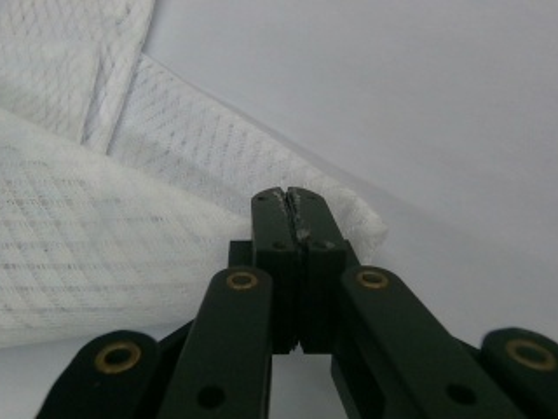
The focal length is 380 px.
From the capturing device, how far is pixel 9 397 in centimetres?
12.2

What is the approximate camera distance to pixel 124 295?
108 mm

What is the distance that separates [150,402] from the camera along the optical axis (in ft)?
0.168

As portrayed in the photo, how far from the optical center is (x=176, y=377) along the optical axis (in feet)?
0.167

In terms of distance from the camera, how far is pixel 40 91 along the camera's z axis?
6.37 inches

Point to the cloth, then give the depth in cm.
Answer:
(25, 217), 12.8 cm

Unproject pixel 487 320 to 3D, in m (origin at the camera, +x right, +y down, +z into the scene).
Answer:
(0.060, 0.032, 0.111)

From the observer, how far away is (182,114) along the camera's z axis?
0.140m

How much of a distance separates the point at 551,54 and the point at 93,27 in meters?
0.188

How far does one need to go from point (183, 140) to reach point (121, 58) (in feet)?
0.202

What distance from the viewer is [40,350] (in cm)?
11.3

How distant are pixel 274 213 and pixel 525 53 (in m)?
0.115

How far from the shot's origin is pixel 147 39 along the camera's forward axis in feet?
0.547

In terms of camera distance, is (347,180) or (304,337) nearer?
(304,337)

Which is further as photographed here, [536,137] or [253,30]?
[253,30]

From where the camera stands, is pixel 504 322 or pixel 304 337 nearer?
pixel 304 337

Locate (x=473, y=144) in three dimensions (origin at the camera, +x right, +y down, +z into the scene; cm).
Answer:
(6.5, -2.2, 12.9)
